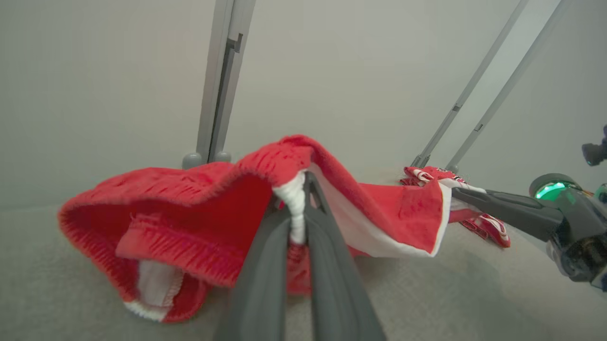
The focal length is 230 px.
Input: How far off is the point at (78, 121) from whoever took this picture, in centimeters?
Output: About 37.4 centimeters.
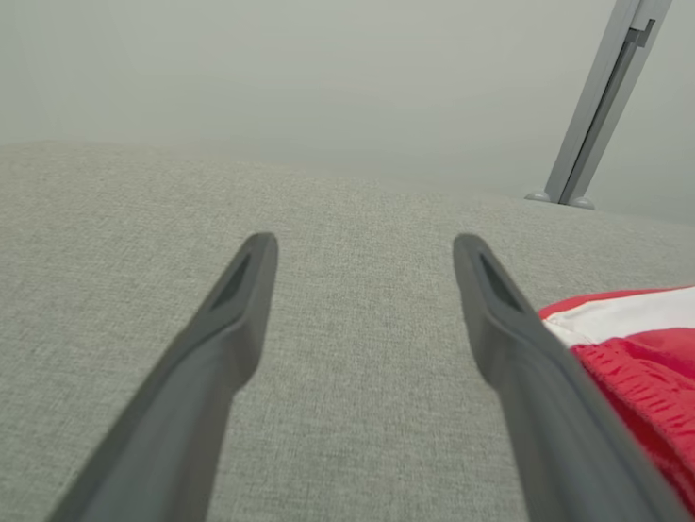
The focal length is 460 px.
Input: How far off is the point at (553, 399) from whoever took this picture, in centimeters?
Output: About 6.7 centimeters.
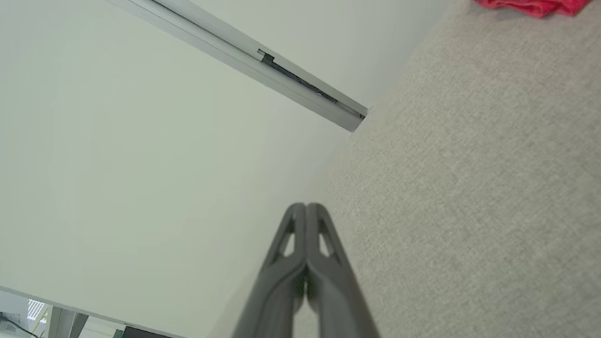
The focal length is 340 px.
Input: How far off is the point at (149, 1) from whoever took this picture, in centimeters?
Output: About 63.3 centimeters.
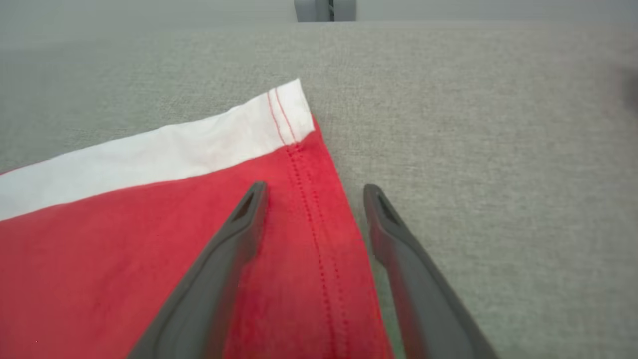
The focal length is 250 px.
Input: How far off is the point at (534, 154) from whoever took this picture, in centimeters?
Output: About 11.8 centimeters.
